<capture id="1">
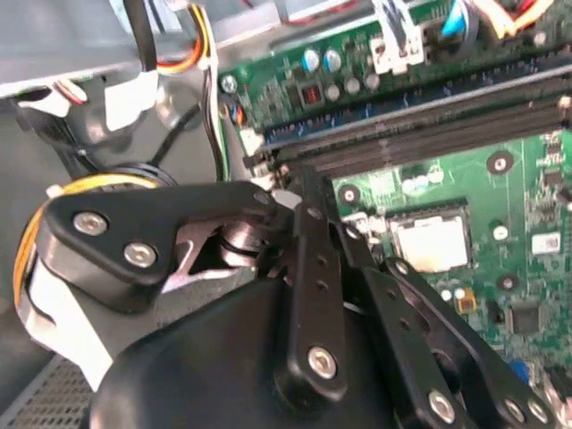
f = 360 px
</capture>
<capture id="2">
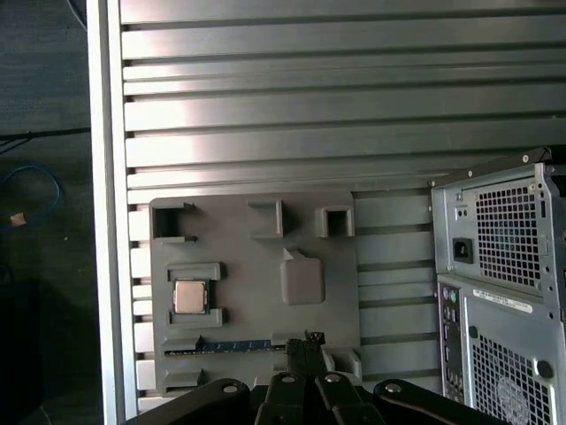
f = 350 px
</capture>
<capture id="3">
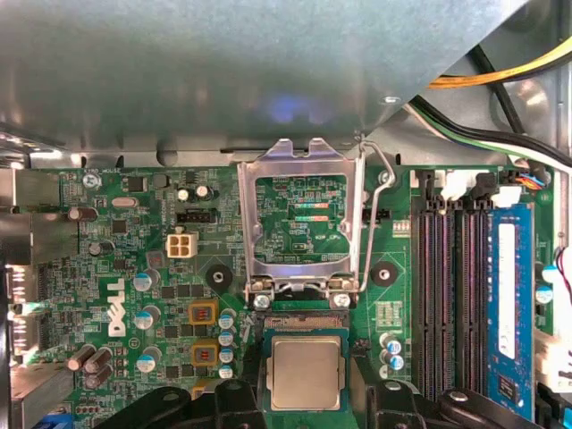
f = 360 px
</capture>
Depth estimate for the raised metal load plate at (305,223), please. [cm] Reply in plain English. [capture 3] Maybe 16.1 centimetres.
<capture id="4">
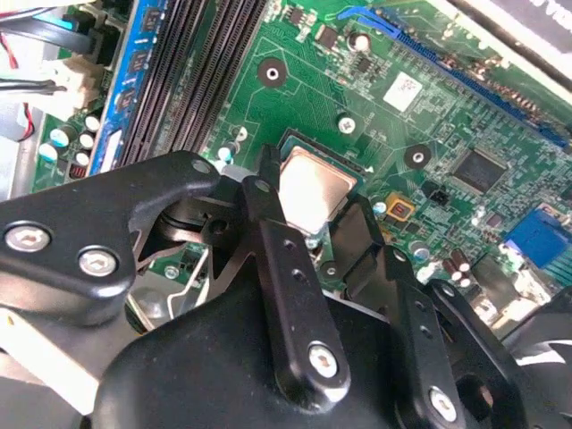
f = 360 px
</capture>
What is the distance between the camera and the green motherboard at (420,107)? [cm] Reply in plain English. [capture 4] Maybe 15.1 centimetres.
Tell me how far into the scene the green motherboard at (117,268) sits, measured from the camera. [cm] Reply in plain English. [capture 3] I'd estimate 15.8 centimetres.
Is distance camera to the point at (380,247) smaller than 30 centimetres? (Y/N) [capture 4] Y
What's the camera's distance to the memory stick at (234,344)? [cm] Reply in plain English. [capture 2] Estimated at 36.2 centimetres.
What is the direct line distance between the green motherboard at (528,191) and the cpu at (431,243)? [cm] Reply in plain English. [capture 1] The distance is about 5.3 centimetres.
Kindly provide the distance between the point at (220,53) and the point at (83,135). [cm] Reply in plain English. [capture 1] Somewhere around 10.6 centimetres.
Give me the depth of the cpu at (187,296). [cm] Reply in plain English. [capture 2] I'd say 35.7 centimetres.
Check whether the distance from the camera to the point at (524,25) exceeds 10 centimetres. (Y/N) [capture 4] N
